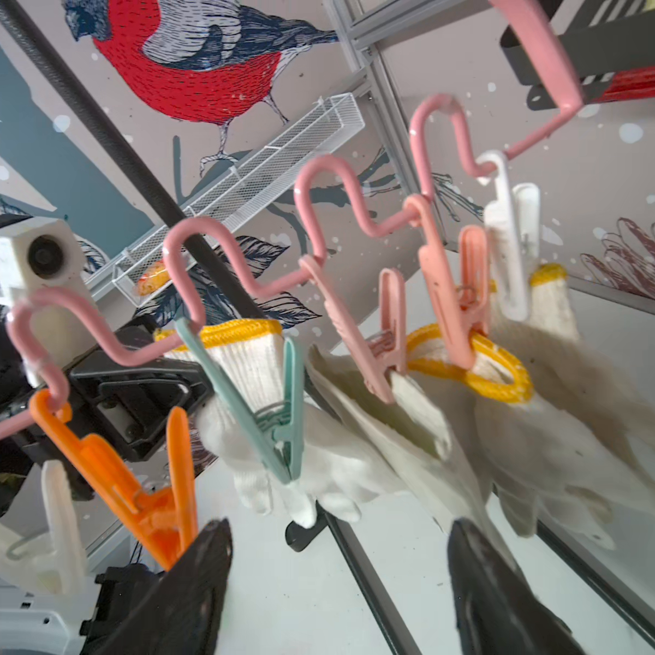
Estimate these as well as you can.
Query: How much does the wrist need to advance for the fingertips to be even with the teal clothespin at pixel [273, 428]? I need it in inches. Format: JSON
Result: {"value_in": 3.1}
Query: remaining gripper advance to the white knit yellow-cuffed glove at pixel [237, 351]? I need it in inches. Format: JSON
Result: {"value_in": 3.5}
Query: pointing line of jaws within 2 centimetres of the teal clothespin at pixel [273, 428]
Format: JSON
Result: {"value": false}
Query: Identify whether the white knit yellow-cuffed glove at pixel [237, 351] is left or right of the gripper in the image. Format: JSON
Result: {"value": "left"}
